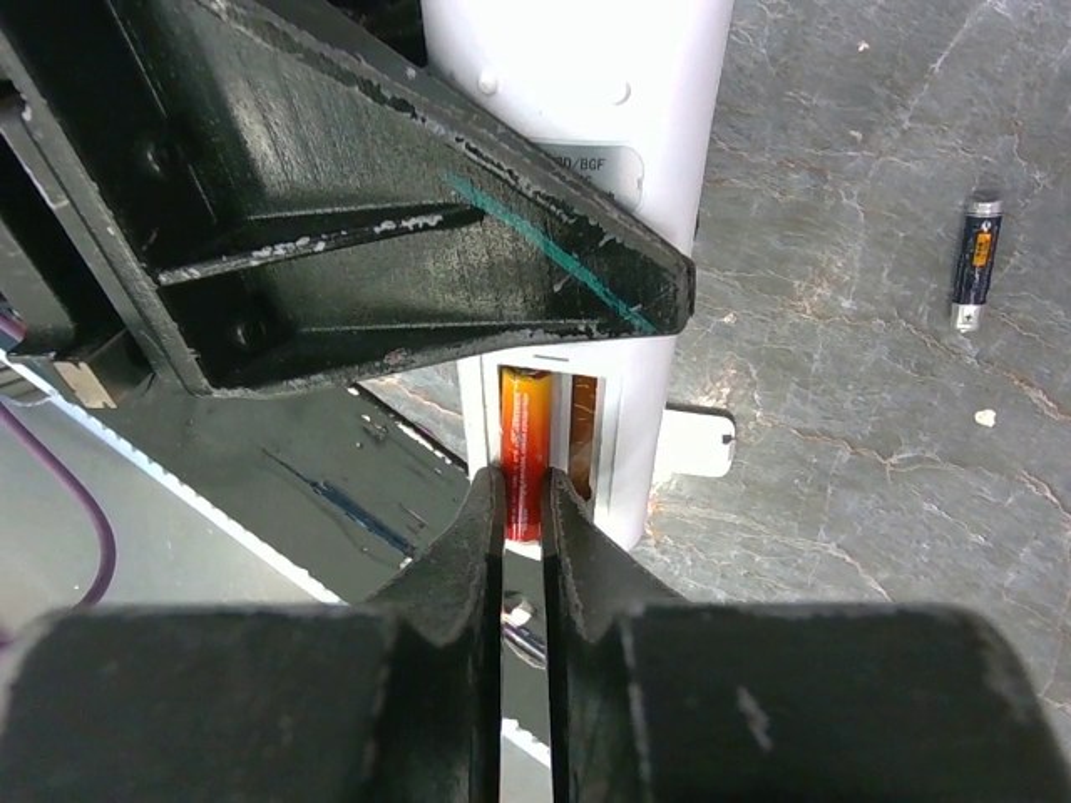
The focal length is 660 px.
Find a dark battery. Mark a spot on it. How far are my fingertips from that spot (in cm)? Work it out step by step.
Where the fingertips would meet: at (522, 482), depth ≈ 14.9 cm
Dark battery: at (983, 209), depth ≈ 20.5 cm
Forward = object depth - fingertip depth = 20.5 - 14.9 = 5.6 cm
Right of the fingertips ≈ 14.5 cm
Down from the fingertips ≈ -7.9 cm
Straight-line distance = √(forward² + right² + down²) = √(5.6² + 14.5² + (-7.9)²) = 17.4 cm
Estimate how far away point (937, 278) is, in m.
0.22
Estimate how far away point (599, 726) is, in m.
0.06
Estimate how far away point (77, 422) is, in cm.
36.5
